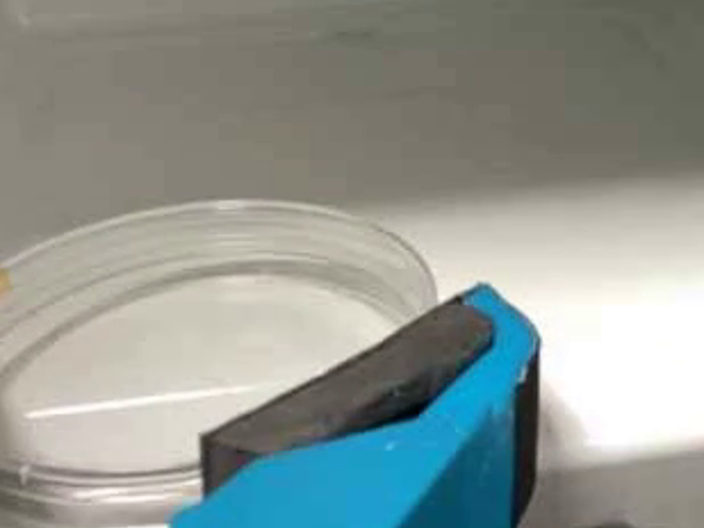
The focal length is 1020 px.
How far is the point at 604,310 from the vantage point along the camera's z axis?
0.882 ft

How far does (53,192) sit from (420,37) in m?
0.18

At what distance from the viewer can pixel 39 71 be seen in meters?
0.43

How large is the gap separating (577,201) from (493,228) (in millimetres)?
33

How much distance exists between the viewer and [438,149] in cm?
36.2

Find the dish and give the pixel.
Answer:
[153,372]

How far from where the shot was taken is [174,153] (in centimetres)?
36.9

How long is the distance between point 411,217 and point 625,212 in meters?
0.07

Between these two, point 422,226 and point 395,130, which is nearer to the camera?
point 422,226

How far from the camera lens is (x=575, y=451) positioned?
0.22 meters

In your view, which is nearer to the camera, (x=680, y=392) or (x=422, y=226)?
(x=680, y=392)

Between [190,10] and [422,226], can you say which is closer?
[422,226]

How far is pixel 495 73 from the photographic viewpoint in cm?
41.7

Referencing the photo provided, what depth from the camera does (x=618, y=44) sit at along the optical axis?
0.44m

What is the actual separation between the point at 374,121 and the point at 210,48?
0.10 m

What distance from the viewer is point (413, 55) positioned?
43.6 centimetres

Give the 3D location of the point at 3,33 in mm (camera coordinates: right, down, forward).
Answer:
(-142, -96, 444)

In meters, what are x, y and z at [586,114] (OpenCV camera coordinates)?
(0.089, -0.057, 0.380)
